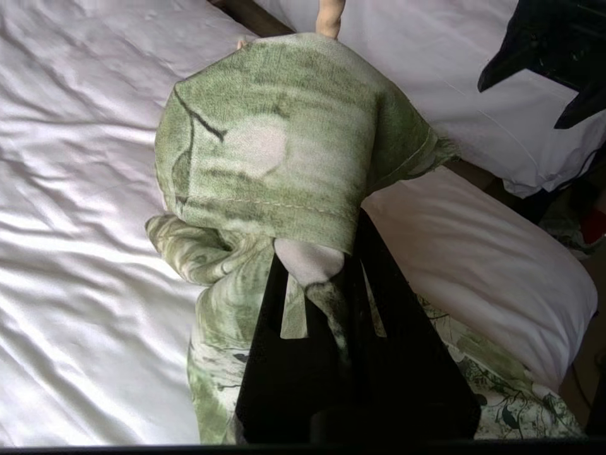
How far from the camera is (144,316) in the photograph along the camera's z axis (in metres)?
0.39

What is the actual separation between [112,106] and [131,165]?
0.11 meters

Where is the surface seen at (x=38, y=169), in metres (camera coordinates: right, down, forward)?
(-0.301, -0.066, 0.452)

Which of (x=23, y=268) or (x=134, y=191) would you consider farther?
(x=134, y=191)

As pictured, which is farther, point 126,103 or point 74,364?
point 126,103

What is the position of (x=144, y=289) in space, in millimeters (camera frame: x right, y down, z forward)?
(-160, 63, 406)

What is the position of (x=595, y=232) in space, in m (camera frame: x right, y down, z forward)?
(0.929, 0.017, 1.335)

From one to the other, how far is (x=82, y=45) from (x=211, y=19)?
0.21 meters

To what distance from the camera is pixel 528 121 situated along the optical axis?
994mm

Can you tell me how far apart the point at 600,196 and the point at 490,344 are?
42.95 inches

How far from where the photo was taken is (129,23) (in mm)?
629

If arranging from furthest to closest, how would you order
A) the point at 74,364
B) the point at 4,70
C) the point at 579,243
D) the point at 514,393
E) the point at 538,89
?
1. the point at 579,243
2. the point at 538,89
3. the point at 4,70
4. the point at 514,393
5. the point at 74,364

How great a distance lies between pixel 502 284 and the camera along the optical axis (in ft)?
1.67

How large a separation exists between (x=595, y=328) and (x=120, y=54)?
1.45 m

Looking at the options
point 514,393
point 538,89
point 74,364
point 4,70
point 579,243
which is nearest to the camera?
point 74,364

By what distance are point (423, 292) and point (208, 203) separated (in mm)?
415

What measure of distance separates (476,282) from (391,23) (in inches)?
31.27

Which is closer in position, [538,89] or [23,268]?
[23,268]

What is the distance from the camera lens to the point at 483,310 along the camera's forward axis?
48.2cm

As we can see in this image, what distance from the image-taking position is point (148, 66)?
0.59m

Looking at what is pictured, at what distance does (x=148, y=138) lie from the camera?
51.2cm

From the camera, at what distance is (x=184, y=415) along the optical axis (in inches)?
13.65

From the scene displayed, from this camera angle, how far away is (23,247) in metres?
0.40
